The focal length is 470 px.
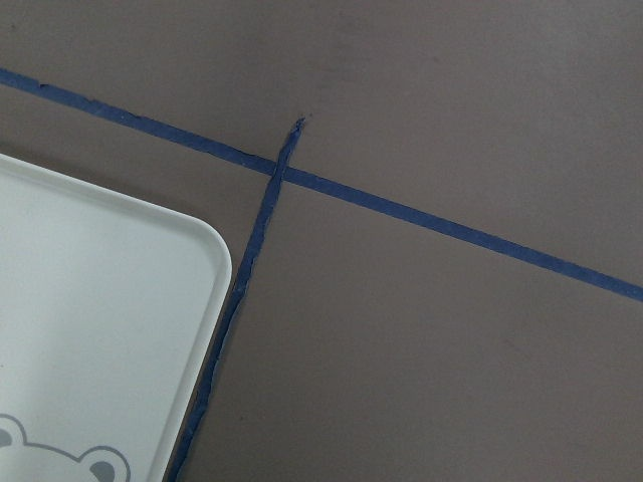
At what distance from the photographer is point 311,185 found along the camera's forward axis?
0.318 m

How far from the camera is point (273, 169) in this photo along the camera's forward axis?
31.6 cm

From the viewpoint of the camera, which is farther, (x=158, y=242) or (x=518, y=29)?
(x=518, y=29)

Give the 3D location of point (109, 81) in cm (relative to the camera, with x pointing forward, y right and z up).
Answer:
(31.0, -14.1, 10.8)

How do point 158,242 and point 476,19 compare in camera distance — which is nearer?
point 158,242

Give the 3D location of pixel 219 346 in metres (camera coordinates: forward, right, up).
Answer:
(0.309, -0.068, -0.068)

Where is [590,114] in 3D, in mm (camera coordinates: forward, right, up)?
(336, 193, 93)

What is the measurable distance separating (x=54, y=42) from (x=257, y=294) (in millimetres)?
215

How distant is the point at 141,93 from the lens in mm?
311

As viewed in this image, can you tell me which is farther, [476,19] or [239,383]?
[476,19]

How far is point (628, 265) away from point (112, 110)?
374 mm

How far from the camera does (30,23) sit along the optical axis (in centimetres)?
30.7

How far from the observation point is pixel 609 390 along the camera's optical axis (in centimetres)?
32.8

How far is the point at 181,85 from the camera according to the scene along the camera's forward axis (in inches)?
12.35

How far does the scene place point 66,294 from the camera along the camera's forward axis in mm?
300

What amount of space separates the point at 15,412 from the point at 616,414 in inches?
15.88

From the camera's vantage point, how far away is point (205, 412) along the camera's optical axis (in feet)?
1.004

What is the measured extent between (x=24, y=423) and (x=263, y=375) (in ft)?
0.502

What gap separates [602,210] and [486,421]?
0.170 m

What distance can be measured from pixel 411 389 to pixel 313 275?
0.102m

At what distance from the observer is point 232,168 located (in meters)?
0.314
